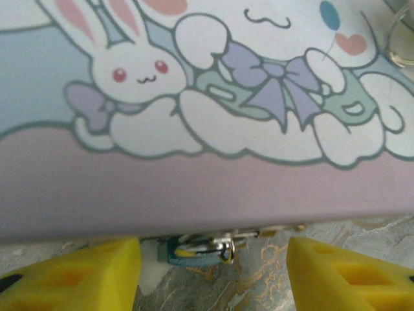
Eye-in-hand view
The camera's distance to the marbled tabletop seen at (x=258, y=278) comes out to eleven centimetres.
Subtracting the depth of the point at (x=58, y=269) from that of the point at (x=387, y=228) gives seven centimetres.
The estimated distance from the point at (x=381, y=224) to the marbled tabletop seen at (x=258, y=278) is eight centimetres.
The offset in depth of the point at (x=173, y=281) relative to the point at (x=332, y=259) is three centimetres.
